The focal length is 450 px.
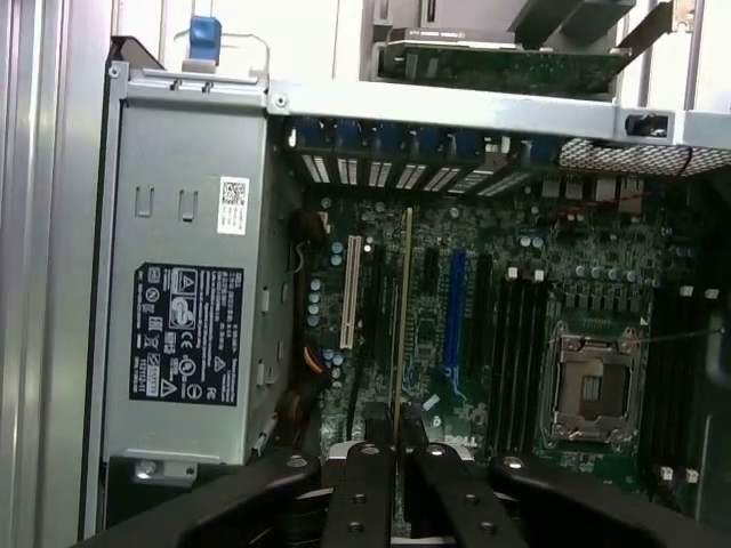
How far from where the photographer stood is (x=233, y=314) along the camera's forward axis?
20.8 centimetres

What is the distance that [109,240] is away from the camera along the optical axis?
20.6cm

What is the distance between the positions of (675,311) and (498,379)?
153 millimetres

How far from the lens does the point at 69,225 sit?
0.352 m

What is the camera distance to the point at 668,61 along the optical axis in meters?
0.370

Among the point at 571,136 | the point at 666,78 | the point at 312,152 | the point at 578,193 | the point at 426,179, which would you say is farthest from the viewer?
the point at 666,78

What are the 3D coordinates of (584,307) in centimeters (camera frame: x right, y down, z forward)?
(17.5, 2.2, 35.6)

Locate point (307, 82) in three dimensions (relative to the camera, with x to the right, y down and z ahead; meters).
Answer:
(-0.025, -0.088, 0.200)

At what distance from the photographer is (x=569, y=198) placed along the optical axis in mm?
347

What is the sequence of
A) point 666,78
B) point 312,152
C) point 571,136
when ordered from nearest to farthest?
point 571,136
point 312,152
point 666,78

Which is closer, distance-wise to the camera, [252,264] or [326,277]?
[252,264]

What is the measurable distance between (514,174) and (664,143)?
79 millimetres

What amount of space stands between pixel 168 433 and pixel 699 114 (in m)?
0.286

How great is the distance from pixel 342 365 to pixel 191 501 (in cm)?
27.6

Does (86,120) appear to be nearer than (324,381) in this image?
No

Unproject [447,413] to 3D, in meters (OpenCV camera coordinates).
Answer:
(0.066, 0.107, 0.359)

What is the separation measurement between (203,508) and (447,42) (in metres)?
0.295

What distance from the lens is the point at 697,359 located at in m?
0.360

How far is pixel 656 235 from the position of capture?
0.358 metres

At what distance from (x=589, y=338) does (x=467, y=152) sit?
20.3cm

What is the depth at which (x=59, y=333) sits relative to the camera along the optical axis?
1.156 feet

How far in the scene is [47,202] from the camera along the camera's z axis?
1.153 feet

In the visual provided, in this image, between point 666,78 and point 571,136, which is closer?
point 571,136
